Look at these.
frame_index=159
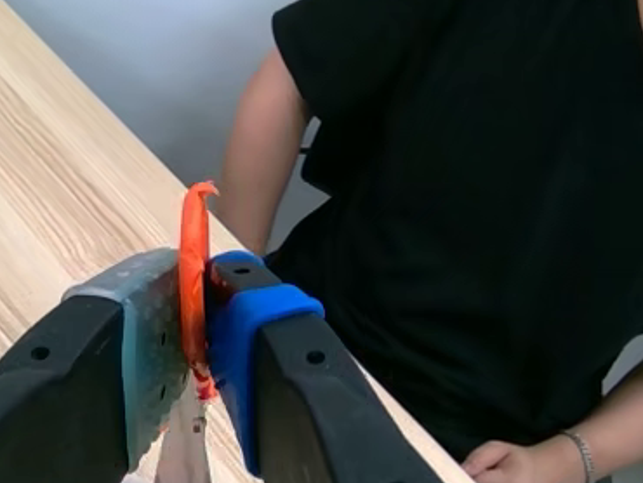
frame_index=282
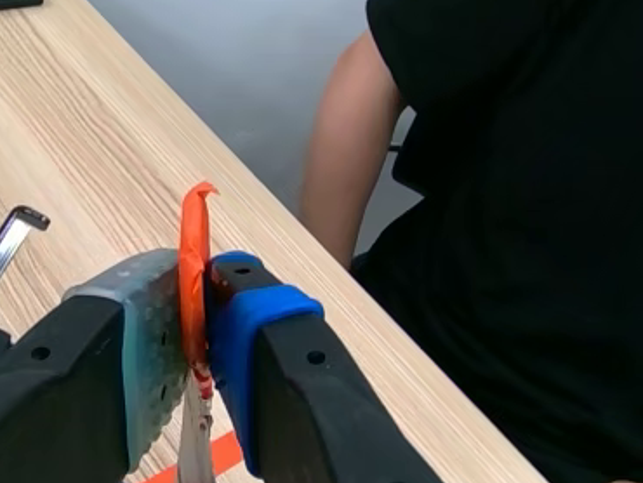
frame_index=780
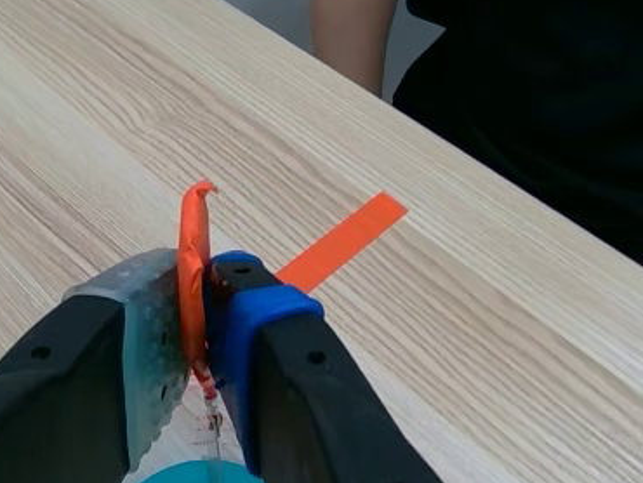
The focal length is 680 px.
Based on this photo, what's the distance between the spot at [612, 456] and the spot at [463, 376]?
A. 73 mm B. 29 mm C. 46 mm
A.

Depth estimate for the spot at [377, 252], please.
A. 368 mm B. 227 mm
A.

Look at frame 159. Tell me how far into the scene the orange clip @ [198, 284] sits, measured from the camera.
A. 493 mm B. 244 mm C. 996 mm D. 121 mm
D.

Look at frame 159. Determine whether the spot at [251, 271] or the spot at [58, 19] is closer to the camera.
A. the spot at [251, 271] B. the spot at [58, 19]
A.

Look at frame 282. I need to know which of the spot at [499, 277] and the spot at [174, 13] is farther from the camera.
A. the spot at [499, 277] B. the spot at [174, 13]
B.

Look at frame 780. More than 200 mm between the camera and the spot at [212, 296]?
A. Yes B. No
B.

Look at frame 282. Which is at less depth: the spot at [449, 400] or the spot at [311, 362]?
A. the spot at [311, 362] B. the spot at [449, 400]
A.

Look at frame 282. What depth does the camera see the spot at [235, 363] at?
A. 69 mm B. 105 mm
B.

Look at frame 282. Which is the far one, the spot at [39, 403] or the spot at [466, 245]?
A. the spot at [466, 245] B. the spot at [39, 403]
A.

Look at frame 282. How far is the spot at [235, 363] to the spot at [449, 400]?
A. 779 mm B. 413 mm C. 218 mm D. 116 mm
B.

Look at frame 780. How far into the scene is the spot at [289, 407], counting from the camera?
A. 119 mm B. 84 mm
B.

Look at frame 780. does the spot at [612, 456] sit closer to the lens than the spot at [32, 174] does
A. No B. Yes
B.

